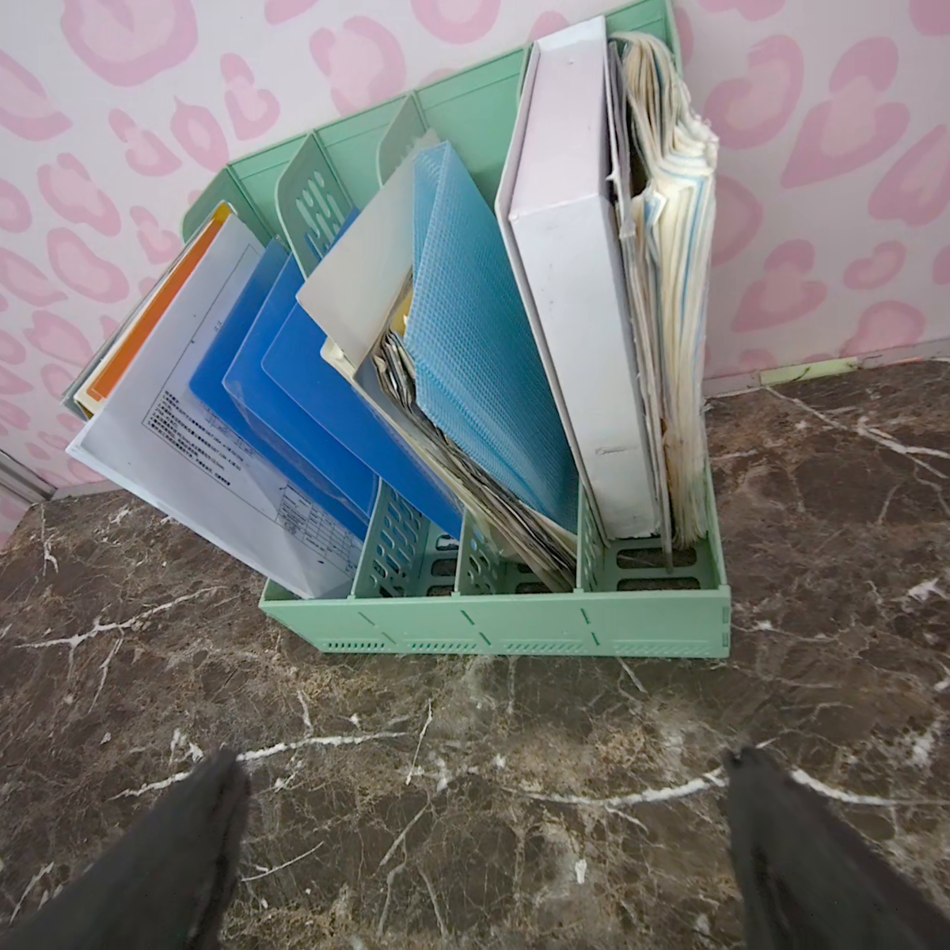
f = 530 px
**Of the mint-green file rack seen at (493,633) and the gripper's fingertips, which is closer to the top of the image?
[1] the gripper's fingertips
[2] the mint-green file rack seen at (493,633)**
[2] the mint-green file rack seen at (493,633)

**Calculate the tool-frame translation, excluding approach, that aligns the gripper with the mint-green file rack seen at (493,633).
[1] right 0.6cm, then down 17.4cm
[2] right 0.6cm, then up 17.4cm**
[1] right 0.6cm, then down 17.4cm

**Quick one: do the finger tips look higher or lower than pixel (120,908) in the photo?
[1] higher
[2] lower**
[1] higher

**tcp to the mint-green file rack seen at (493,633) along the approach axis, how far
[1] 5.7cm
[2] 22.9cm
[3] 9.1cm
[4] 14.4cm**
[2] 22.9cm

